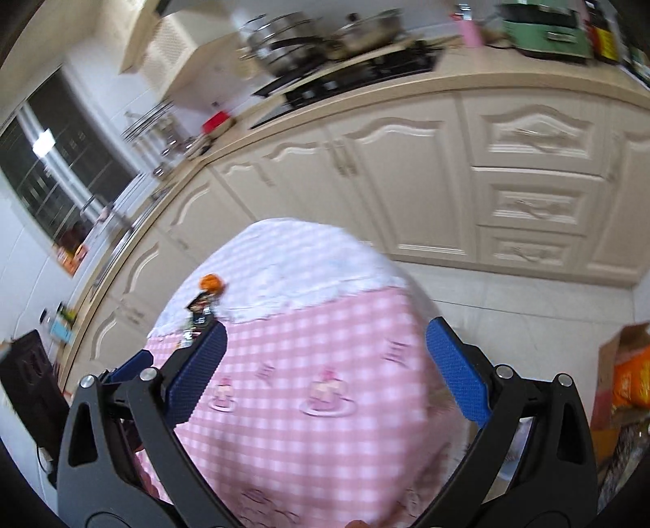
closest between point [223, 154] and point [405, 219]: Point [405, 219].
depth reading for point [313, 107]: 26.0 inches.
measured depth of point [267, 312]: 12.9 inches.
lens-to-point [292, 154] distance: 34.0 inches.
point [270, 217] or point [171, 201] in front: Point [171, 201].
d(point [313, 107], point [223, 154]): 23.1 inches.
line length point [405, 219] to point [267, 312]: 27.2 inches.
point [292, 154] distance from point [270, 217]: 22.1 inches.
